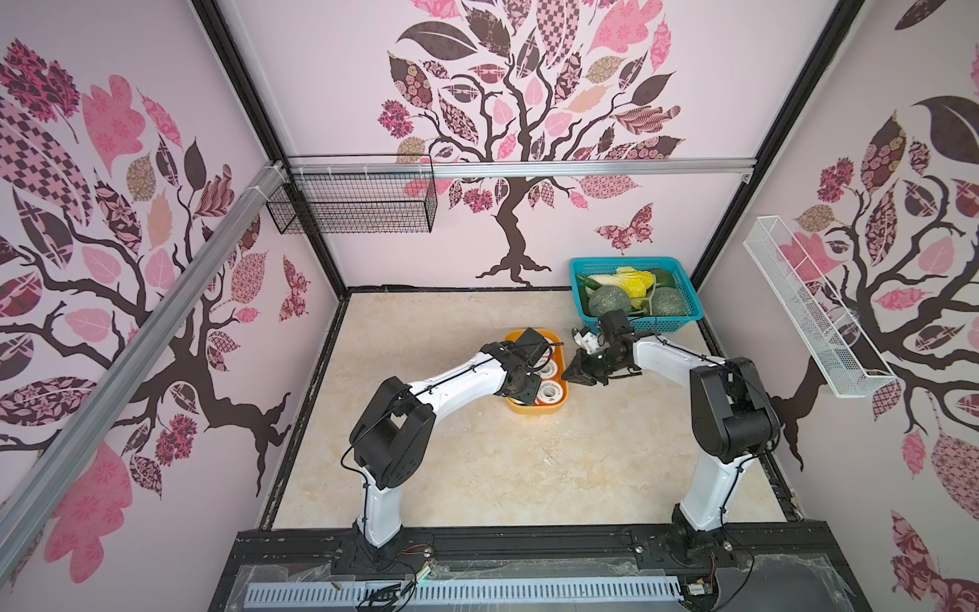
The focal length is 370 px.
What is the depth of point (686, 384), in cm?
59.2
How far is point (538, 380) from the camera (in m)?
0.82
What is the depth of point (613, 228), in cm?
112.8
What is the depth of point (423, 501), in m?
0.83
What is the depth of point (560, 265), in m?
1.22
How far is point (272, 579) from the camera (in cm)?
72.9
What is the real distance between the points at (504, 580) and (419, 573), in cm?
16.6
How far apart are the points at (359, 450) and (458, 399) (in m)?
0.15
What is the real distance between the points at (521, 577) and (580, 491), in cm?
21.2
